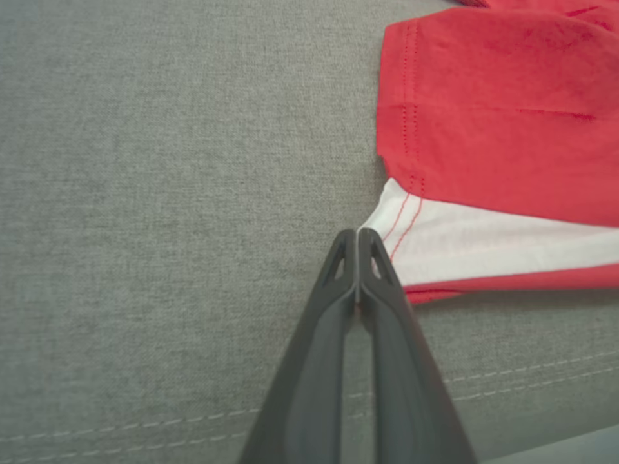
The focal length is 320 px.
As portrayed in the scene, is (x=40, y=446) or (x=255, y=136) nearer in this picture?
(x=40, y=446)

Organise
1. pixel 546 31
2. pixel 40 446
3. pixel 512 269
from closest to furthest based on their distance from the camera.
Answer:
pixel 40 446 < pixel 512 269 < pixel 546 31

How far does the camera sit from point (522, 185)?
0.130m

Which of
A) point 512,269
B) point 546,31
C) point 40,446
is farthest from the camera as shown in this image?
point 546,31

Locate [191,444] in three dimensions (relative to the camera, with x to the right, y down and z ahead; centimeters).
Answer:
(-3.5, 6.4, 9.8)

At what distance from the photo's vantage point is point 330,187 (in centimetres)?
12.7

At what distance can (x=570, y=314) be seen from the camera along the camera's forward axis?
0.113 metres

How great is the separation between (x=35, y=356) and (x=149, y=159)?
7.5cm

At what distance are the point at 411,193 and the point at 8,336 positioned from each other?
5.75 inches

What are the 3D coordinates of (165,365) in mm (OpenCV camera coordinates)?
(-45, 42, 104)

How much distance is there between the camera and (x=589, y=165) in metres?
0.133

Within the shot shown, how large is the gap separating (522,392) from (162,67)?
0.204 meters

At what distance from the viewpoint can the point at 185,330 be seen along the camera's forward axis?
10.8cm

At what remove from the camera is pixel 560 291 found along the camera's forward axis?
118 millimetres

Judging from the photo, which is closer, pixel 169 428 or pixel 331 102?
pixel 169 428

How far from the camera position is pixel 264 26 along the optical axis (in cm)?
17.0

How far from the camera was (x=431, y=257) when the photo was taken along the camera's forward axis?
0.119 meters

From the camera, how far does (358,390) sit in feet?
0.336

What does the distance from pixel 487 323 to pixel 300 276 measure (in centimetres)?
7.2

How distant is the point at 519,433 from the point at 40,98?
0.757 ft

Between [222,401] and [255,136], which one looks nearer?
[222,401]

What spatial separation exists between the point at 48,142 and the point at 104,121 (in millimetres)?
21

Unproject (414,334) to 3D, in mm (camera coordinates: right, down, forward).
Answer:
(23, 22, 67)
